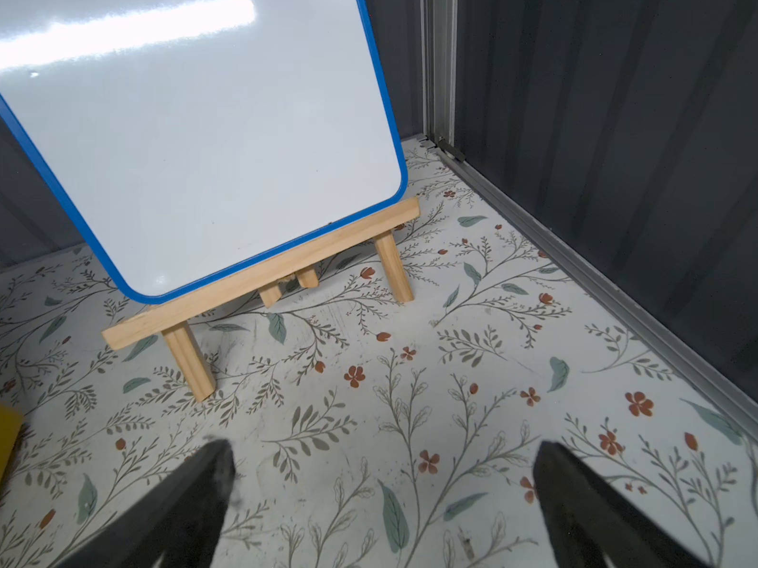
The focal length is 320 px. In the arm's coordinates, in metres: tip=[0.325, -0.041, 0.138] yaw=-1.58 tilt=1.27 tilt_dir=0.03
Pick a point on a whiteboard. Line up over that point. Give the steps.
Whiteboard: at (190, 143)
Spot straight below the gripper: (415, 545)
Gap right in the picture ~ -0.116 m
Gap up in the picture ~ 0.157 m
Picture right, in the arm's axes = (cos(yaw), sin(yaw)) = (cos(-1.58), sin(-1.58)) = (-0.009, -1.000)
Picture up, in the arm's axes = (-sin(yaw), cos(yaw)) = (1.000, -0.009)
Move = gap right * picture right + gap up * picture up = -0.116 * (-0.009, -1.000) + 0.157 * (1.000, -0.009) = (0.158, 0.115) m
Target = tip + move = (0.325, -0.041) + (0.158, 0.115) = (0.483, 0.074) m
Distance to move = sqrt(0.158**2 + 0.115**2) = 0.195 m
Lined up before moving (within 0.02 m)? 0.195 >= 0.02, so no
